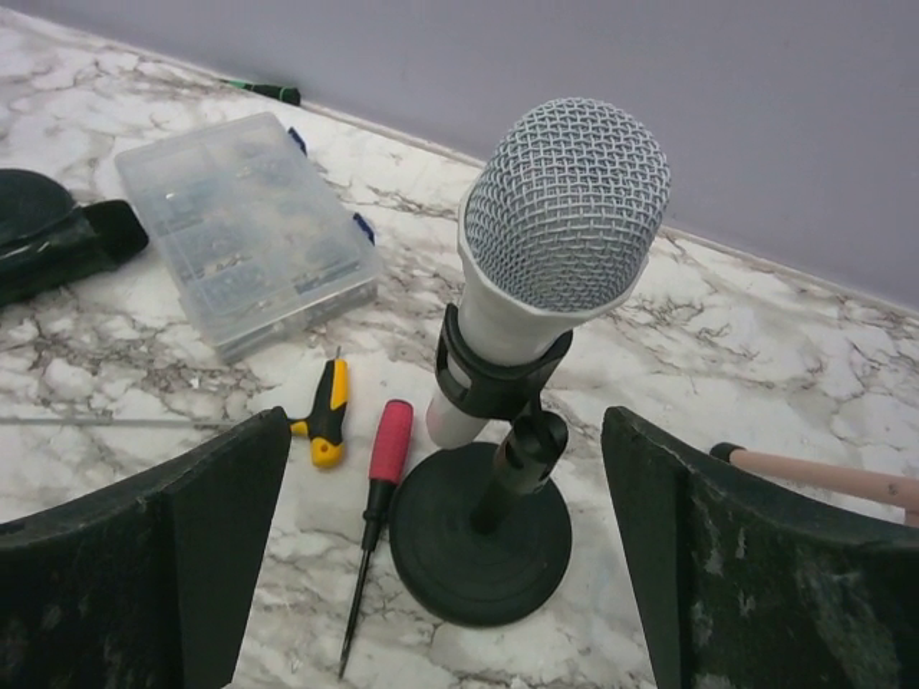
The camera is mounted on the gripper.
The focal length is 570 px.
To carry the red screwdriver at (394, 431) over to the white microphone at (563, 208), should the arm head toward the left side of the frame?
no
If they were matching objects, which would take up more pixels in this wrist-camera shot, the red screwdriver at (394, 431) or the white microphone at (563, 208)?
the white microphone
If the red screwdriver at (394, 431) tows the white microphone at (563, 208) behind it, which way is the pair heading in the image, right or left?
left
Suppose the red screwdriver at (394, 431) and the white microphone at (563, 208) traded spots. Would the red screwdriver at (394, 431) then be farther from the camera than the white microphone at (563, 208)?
no
